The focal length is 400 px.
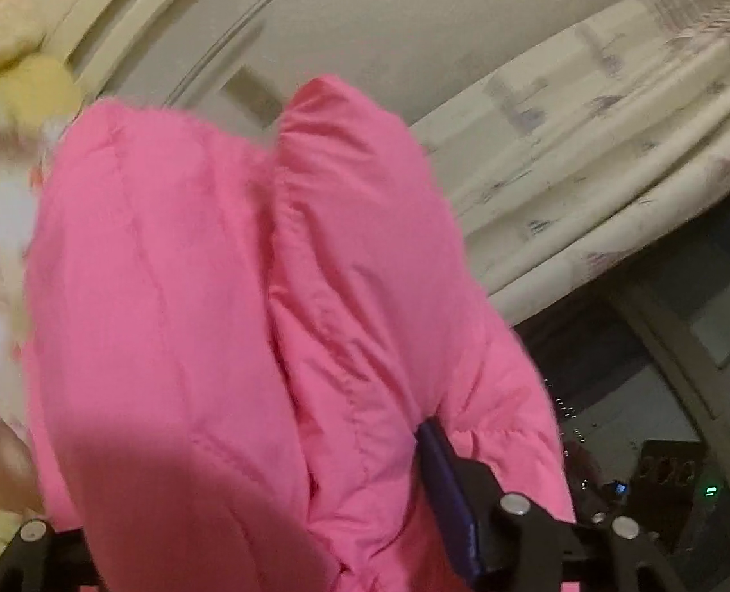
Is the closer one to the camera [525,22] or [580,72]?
[580,72]

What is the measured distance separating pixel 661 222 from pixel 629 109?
1.039 ft

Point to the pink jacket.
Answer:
(228, 359)

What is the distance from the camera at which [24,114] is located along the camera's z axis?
1.453 feet

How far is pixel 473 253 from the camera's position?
765 mm

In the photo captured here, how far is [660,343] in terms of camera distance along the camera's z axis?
0.808 m

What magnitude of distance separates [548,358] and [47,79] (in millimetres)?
1514

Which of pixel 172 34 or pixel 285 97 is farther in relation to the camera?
pixel 285 97

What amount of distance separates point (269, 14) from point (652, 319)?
1231 mm

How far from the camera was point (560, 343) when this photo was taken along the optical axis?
1137 millimetres

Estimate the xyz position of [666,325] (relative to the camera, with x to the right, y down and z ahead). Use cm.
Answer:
(79.2, 5.4, 81.5)

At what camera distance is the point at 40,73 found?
51.1 cm

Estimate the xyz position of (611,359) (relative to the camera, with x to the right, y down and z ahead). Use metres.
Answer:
(0.807, 0.183, 1.105)

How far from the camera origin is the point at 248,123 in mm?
974

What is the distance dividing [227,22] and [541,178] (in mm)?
809

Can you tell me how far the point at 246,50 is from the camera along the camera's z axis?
834 mm

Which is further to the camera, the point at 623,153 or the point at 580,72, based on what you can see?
the point at 580,72

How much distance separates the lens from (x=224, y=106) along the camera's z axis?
3.002 ft
